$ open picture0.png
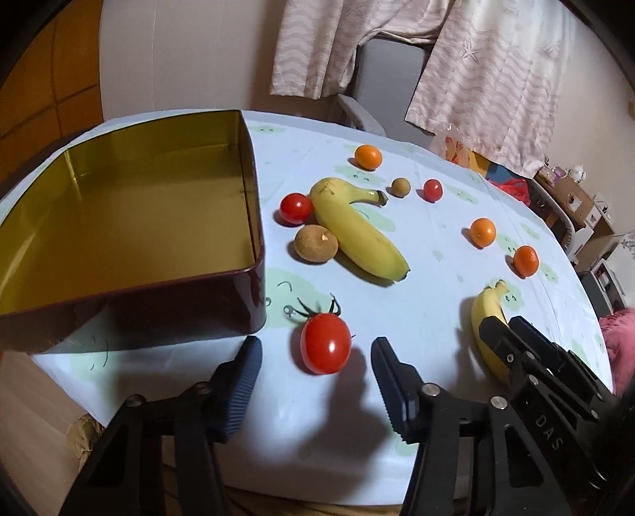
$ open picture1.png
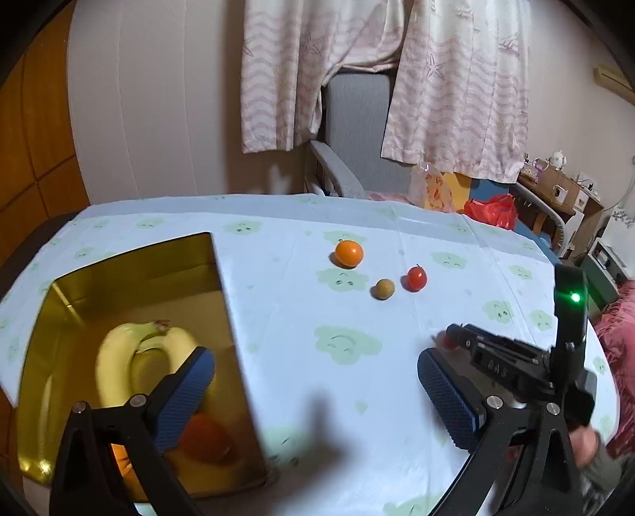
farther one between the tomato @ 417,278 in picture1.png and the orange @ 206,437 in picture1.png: the tomato
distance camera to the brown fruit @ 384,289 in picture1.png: 28.4 centimetres
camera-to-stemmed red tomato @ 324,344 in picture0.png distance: 11.3 centimetres
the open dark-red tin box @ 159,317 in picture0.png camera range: 9.2 centimetres
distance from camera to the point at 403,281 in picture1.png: 31.8 centimetres
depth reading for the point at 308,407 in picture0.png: 11.1 centimetres
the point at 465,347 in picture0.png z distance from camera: 14.9 centimetres
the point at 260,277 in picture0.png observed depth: 9.8 centimetres
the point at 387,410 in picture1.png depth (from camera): 18.8 centimetres
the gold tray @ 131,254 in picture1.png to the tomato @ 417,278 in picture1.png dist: 37.1 centimetres
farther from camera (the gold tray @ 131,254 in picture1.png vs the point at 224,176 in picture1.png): the point at 224,176 in picture1.png
